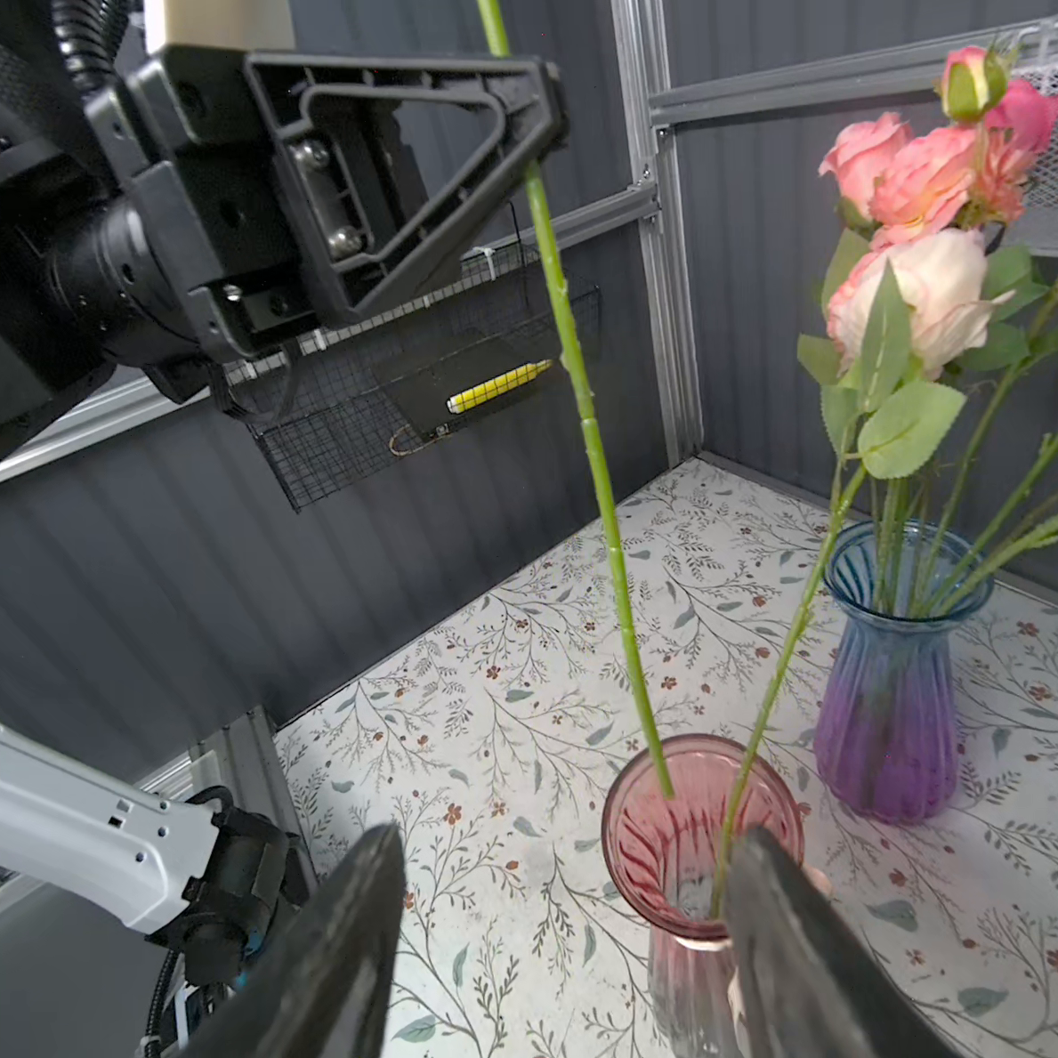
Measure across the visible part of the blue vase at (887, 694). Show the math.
Actual size ≈ 22.3 cm
Opposite edges: (865, 816), (919, 523)
Size in pixels = √((919 - 865)² + (816 - 523)²) = 298 px
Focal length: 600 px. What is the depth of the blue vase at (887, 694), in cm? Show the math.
Distance from the camera = focal length × actual size / size in pixels = 600 × 22.3 / 298 = 44.9 cm
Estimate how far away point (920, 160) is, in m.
0.321
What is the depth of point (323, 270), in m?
0.171
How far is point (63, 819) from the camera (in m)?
0.366
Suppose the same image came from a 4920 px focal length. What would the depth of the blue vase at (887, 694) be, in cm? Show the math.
Distance from the camera = focal length × actual size / size in pixels = 4920 × 22.3 / 298 = 368.2 cm
